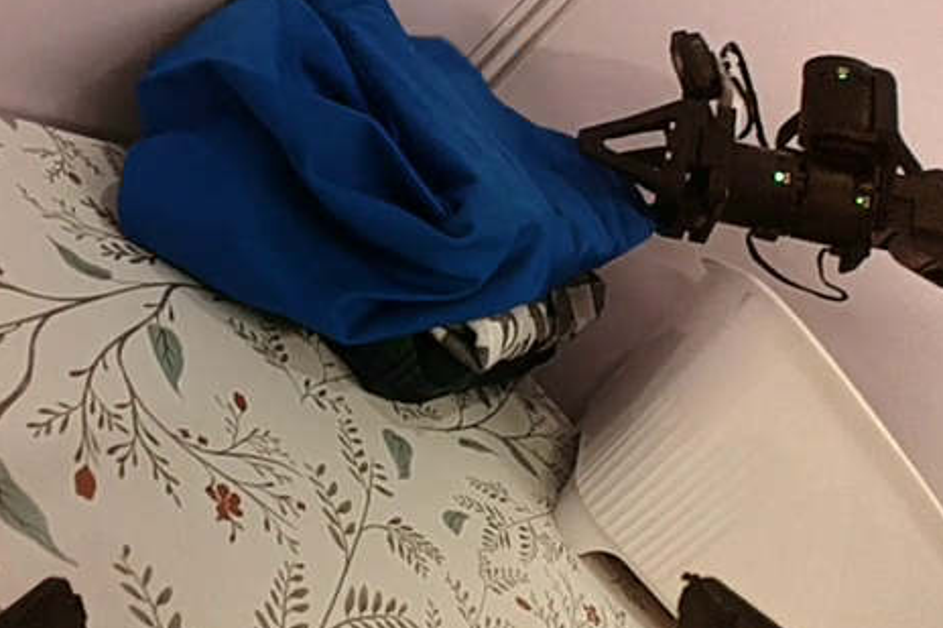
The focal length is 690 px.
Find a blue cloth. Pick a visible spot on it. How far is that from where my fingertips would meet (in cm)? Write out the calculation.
Where the fingertips would meet: at (380, 626), depth ≈ 9.4 cm
Blue cloth: at (328, 163), depth ≈ 26.0 cm
Ahead = object depth - fingertip depth = 26.0 - 9.4 = 16.6 cm
Right of the fingertips ≈ -1.9 cm
Down from the fingertips ≈ -9.4 cm
Distance = sqrt(ahead^2 + right^2 + down^2) = sqrt(16.6^2 + (-1.9)^2 + (-9.4)^2) = 19.2 cm
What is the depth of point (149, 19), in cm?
32.0
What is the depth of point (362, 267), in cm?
27.7
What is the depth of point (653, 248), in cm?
57.7
